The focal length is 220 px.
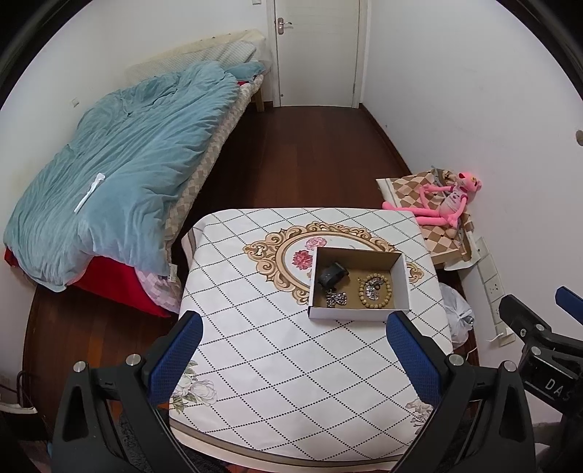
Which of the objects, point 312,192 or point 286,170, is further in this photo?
point 286,170

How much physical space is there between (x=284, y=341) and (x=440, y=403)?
1.192 ft

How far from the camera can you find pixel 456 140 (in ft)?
2.405

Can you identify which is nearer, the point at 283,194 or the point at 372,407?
the point at 372,407

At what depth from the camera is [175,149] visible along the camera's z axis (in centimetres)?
58.3

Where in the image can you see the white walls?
[456,91]

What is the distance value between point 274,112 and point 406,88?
1.342 meters

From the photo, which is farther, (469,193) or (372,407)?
(469,193)

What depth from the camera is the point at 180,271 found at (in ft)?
2.041

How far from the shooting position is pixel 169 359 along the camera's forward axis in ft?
0.230

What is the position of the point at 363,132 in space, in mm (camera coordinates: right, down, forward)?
(611, -993, 1694)

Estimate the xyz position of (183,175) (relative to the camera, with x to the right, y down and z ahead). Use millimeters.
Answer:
(-330, -217, 596)

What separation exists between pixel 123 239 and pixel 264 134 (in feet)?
5.158

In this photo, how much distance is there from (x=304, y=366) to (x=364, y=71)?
2.492 metres

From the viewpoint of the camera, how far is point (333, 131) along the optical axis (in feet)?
5.569

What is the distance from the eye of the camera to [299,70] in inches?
66.92

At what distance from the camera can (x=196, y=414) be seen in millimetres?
295

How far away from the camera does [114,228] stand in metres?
0.391
